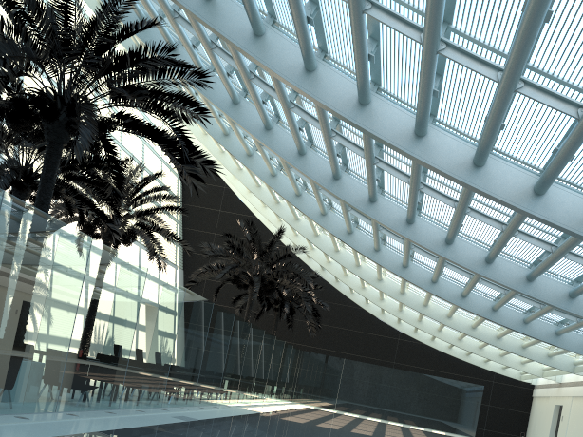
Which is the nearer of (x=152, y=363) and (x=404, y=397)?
(x=152, y=363)

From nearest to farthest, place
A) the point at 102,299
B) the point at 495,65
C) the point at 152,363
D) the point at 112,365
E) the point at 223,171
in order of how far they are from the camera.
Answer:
the point at 495,65 < the point at 102,299 < the point at 112,365 < the point at 152,363 < the point at 223,171

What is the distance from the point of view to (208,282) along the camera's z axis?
43.9 m

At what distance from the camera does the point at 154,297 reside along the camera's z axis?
1595 cm

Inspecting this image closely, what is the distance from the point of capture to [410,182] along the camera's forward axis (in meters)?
15.0

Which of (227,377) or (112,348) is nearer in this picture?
(112,348)

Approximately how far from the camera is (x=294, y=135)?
57.3 ft

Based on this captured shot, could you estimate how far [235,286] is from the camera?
1721 inches

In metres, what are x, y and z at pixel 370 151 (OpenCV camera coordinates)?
(1.39, -1.14, 14.73)

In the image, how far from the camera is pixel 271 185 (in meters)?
25.1

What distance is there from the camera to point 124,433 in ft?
37.5

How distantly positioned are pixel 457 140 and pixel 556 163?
203 centimetres

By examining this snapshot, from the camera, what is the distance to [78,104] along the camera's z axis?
12.2 meters

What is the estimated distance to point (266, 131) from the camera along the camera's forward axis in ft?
62.4

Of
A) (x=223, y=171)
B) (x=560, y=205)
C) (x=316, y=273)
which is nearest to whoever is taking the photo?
(x=560, y=205)

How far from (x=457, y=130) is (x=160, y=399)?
29.2 ft

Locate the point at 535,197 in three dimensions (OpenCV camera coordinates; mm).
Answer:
(3506, -301, 11905)

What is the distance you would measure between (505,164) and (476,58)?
3.05m

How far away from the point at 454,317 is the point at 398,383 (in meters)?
11.8

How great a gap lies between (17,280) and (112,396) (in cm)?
465

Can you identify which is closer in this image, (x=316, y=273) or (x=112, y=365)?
(x=112, y=365)

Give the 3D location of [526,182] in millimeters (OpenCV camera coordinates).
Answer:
(3376, -503, 11960)

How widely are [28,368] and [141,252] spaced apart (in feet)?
86.0
